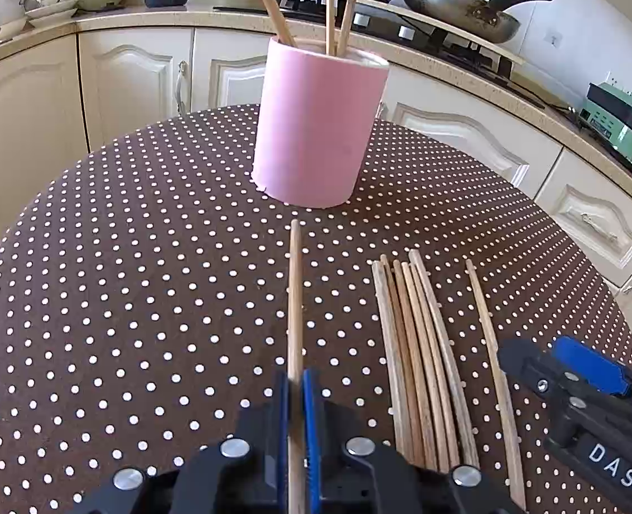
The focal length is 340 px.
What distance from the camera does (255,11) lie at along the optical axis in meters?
0.619

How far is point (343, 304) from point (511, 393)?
116 mm

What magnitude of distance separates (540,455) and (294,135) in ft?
0.813

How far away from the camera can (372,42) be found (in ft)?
1.815

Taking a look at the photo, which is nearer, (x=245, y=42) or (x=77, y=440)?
(x=77, y=440)

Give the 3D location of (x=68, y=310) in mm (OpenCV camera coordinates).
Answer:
(-131, 25, 146)

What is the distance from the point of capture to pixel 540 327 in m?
0.216

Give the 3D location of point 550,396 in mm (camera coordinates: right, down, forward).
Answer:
(112, 61, 124)

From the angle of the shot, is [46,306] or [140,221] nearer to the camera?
[46,306]

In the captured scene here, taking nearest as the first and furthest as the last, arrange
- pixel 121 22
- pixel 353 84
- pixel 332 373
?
pixel 332 373 < pixel 353 84 < pixel 121 22

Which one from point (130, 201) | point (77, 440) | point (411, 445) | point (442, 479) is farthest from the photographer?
point (130, 201)

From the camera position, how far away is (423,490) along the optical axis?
0.210ft

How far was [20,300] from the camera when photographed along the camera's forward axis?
0.139 metres

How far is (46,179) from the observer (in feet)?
2.513

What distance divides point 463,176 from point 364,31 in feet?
1.509

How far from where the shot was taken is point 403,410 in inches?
5.68

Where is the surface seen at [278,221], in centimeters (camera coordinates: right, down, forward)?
(-2.5, -2.4, 23.0)

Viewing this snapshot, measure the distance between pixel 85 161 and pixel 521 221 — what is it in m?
0.434

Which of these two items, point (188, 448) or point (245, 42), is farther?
point (245, 42)

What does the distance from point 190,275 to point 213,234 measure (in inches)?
1.46

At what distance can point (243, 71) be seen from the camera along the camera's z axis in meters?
0.663

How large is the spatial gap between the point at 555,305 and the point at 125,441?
314 millimetres

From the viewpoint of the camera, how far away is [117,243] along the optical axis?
0.187m
